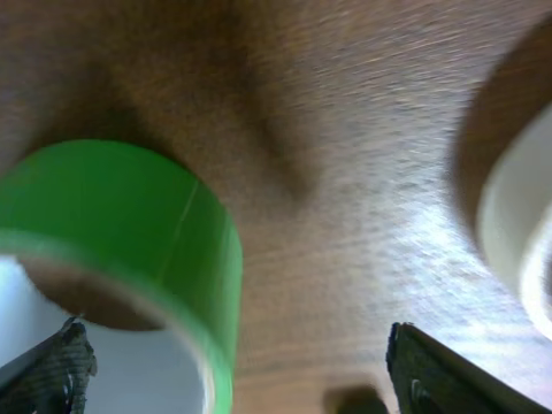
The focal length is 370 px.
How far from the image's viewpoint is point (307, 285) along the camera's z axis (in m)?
0.139

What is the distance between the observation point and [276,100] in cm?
10.5

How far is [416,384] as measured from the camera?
84 millimetres

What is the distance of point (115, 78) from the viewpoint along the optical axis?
99 millimetres

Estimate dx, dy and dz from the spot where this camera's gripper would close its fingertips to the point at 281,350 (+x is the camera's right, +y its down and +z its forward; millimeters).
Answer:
(11, 25, 62)

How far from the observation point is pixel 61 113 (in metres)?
0.103

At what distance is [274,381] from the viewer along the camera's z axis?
167mm

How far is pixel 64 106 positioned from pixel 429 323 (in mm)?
150

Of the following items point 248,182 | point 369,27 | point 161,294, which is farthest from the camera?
point 248,182

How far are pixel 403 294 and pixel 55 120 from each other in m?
0.132

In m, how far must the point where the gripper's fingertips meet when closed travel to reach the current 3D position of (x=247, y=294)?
0.046

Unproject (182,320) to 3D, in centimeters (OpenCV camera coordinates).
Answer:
(-1.9, 2.3, 7.6)

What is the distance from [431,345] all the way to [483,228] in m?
0.060

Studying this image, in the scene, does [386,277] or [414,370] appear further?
[386,277]

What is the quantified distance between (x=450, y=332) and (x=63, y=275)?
0.151 metres

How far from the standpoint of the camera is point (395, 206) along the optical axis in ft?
0.404

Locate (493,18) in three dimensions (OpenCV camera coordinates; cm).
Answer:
(5.4, -4.7, 9.7)

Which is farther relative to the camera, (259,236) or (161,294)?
(259,236)

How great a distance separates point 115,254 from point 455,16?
99 mm

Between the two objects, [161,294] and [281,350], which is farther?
[281,350]

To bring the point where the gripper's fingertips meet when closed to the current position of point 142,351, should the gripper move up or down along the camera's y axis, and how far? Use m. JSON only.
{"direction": "down", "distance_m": 0.022}

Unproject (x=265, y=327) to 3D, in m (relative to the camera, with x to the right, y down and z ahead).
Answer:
(-0.005, 0.048, 0.149)

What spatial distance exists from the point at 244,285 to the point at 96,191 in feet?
0.229

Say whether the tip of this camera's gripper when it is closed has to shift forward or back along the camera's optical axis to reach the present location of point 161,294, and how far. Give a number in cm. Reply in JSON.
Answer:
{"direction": "back", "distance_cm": 2.1}

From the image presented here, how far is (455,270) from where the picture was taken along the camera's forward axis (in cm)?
13.7

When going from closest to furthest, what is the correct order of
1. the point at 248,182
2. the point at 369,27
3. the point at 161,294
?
the point at 161,294 < the point at 369,27 < the point at 248,182

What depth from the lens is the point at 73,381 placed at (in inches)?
3.19
